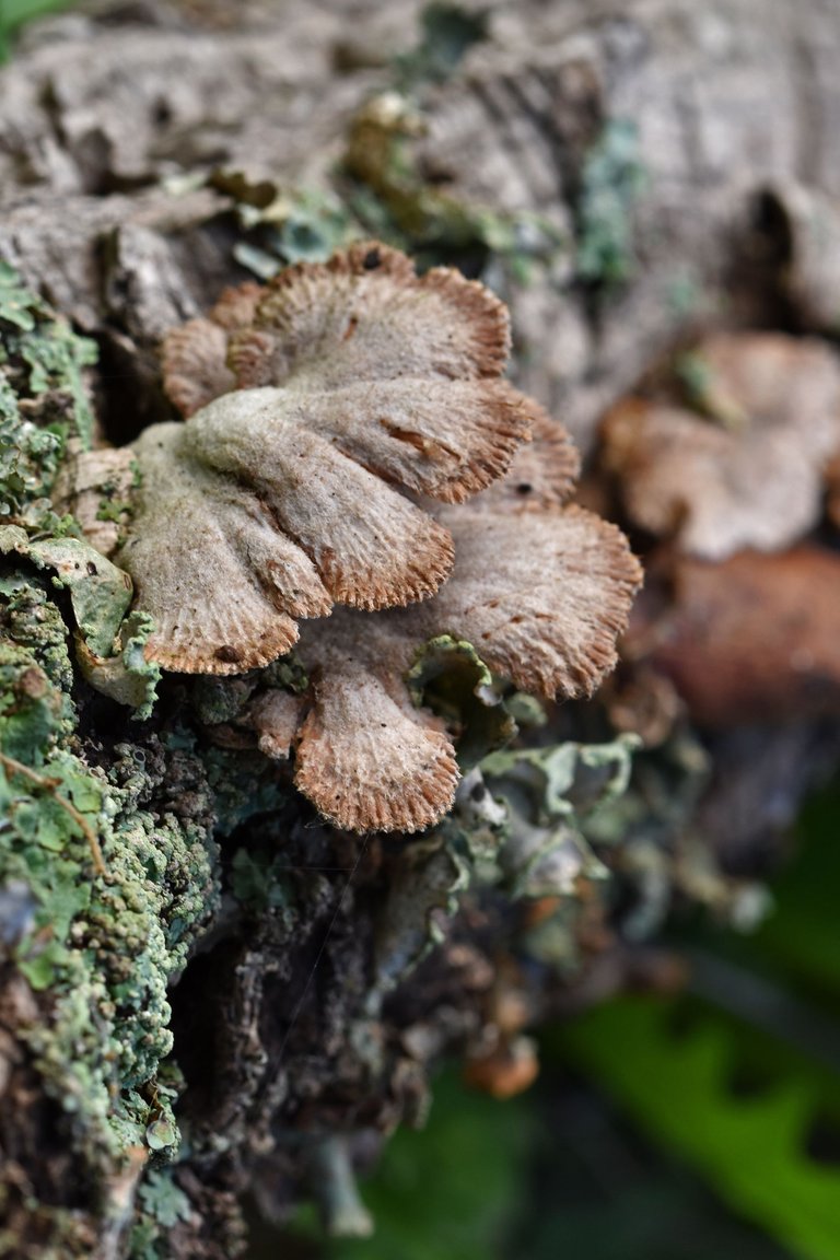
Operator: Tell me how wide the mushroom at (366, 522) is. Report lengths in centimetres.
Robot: Roughly 3.3 centimetres.
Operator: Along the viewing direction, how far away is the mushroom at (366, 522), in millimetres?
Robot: 124 millimetres or so.
